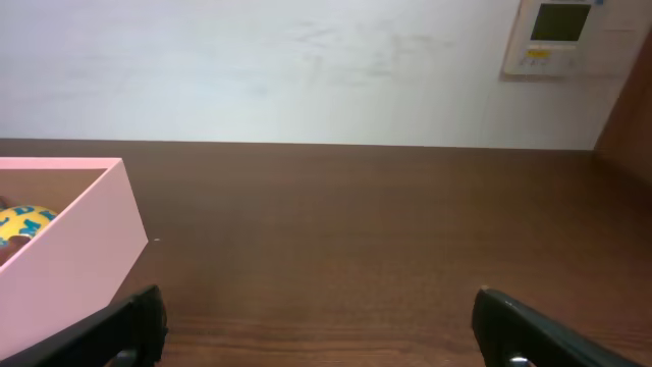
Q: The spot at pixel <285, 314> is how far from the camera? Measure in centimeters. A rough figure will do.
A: 29 centimeters
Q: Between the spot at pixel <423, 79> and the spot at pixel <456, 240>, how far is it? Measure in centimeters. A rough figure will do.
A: 31 centimeters
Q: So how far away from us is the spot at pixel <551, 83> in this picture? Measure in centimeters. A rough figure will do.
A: 57 centimeters
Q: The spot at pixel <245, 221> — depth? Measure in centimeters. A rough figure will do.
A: 40 centimeters
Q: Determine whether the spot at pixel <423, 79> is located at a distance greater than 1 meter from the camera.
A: no
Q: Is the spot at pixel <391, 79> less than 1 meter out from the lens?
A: yes
